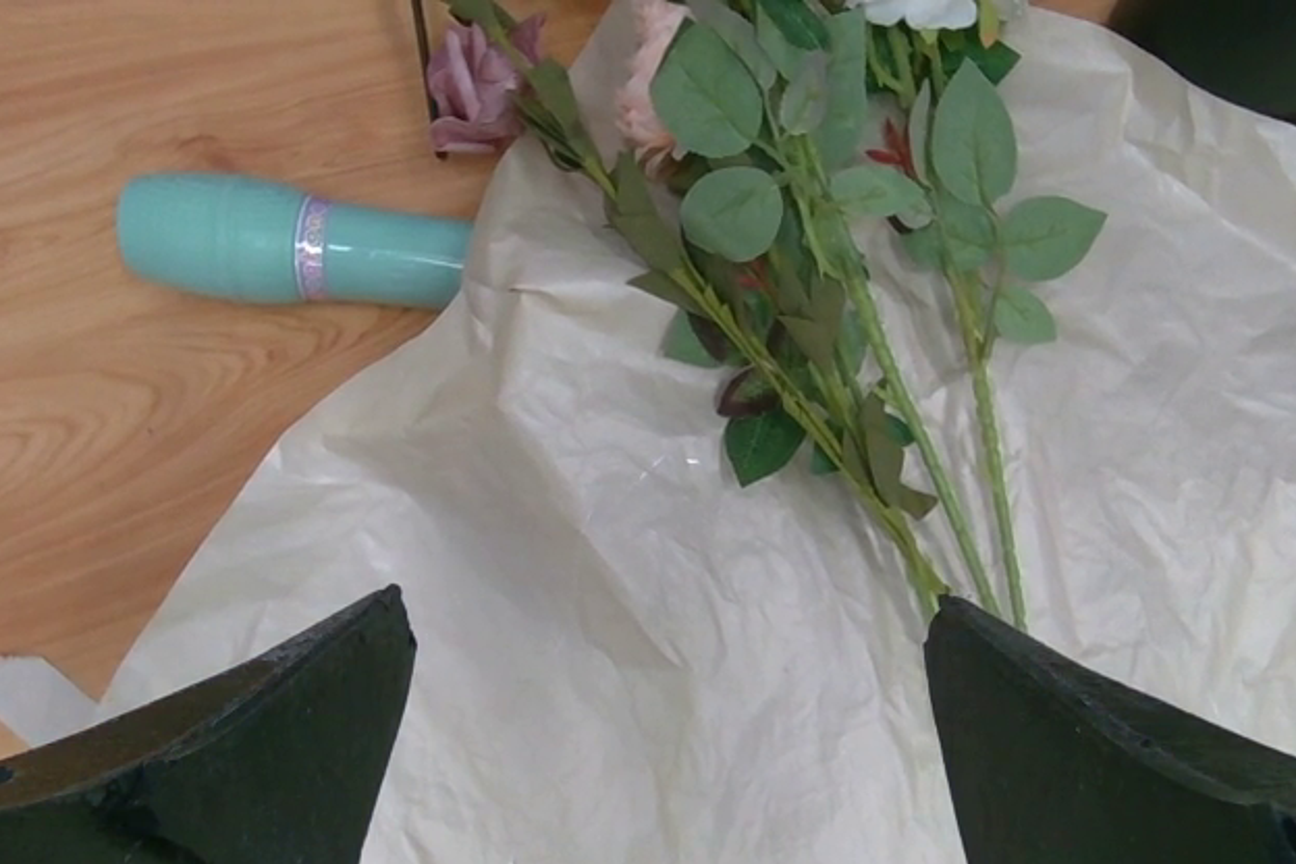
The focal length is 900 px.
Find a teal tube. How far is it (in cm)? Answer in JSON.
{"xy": [229, 237], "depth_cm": 30.6}
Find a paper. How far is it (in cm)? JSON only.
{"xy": [663, 821], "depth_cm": 32.9}
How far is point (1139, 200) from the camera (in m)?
0.377
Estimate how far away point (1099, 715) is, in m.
0.095
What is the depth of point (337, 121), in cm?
35.5
